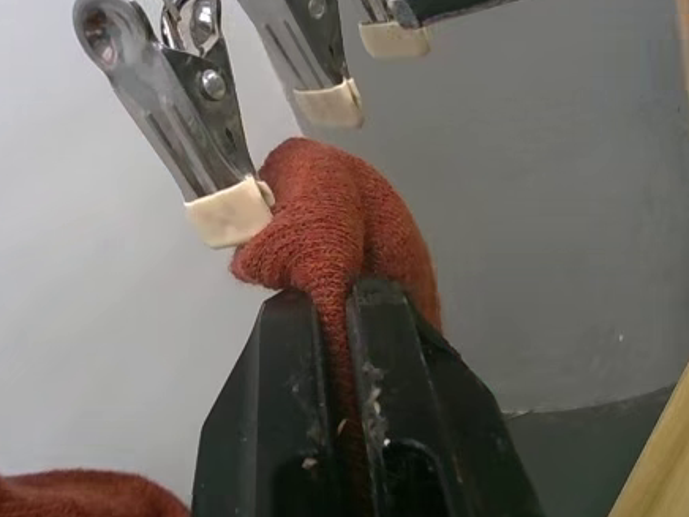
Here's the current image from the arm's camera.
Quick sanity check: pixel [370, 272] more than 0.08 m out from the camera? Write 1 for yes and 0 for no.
1
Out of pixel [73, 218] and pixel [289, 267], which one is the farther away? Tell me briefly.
Looks like pixel [73, 218].
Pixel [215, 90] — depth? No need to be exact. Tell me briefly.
I'd say 0.11 m.
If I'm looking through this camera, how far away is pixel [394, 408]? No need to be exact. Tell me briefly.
Around 0.07 m.
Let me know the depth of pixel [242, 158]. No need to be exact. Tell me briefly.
Roughly 0.10 m.
